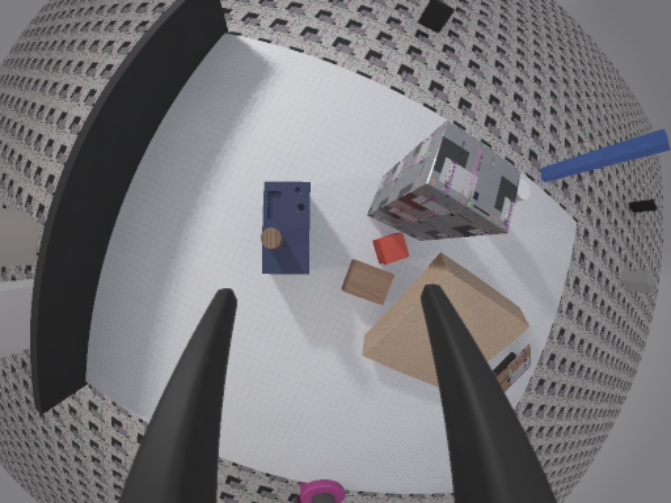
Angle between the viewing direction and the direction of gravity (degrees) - 8°
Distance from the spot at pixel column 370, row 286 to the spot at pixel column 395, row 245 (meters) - 0.07 metres
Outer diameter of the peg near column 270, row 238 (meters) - 0.02 metres
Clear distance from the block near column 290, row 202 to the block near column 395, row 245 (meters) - 0.10 metres
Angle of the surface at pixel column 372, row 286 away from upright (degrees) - 90°
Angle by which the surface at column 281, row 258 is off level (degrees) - 0°
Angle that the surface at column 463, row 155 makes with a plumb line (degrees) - 90°
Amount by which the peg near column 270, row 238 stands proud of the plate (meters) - 0.05 metres
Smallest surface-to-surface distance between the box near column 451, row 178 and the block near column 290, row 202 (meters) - 0.09 metres
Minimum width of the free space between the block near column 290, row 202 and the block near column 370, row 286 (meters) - 0.06 metres
